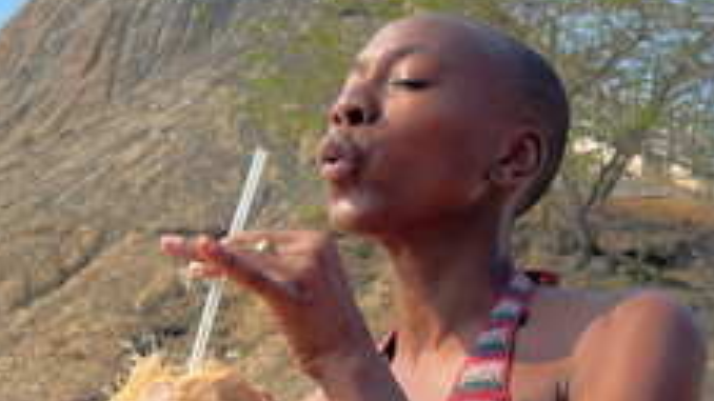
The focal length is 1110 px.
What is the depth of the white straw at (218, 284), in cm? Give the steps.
Opposite edges: (261, 148), (192, 370)
Actual size ~ 32.1 cm
Size in pixels = sqrt((261 - 192)**2 + (370 - 148)**2) = 232 px
Depth = focal length * actual size / size in pixels = 1110 * 32.1 / 232 = 153.6 cm
